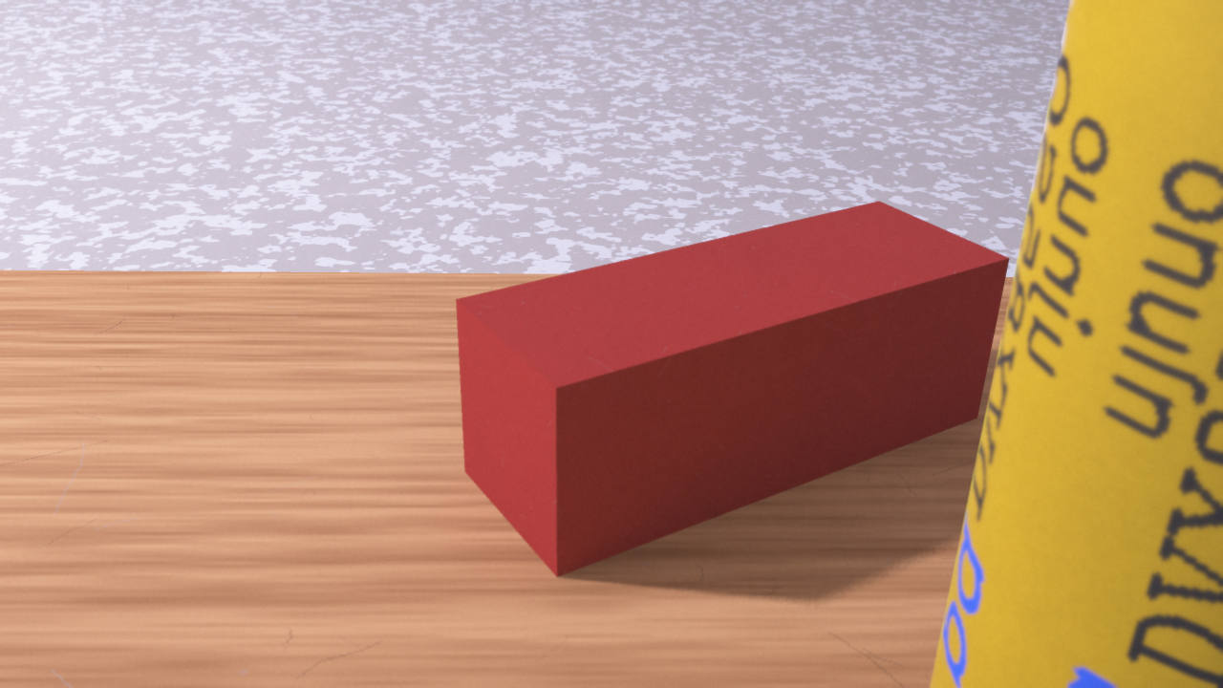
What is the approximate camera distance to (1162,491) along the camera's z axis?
0.308 feet

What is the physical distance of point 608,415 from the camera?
179mm

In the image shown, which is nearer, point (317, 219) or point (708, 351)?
point (708, 351)

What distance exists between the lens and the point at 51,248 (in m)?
0.31

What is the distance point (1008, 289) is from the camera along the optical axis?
11.58 inches

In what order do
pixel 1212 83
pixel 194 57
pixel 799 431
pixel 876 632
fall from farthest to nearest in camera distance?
1. pixel 194 57
2. pixel 799 431
3. pixel 876 632
4. pixel 1212 83

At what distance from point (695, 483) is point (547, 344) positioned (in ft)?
0.12

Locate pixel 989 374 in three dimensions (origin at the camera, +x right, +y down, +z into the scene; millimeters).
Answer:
(86, 7, 253)

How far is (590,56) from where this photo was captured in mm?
513

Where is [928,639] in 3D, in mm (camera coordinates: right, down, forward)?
(50, 47, 176)

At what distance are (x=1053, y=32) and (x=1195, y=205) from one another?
1.800ft

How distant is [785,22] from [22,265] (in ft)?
1.35

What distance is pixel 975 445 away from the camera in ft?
0.74

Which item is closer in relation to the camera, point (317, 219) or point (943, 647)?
point (943, 647)

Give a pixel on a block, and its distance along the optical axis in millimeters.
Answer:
(718,374), 188 millimeters

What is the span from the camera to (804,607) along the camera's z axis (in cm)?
18.2

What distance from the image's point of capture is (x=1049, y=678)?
0.358 ft

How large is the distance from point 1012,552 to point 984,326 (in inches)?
4.72
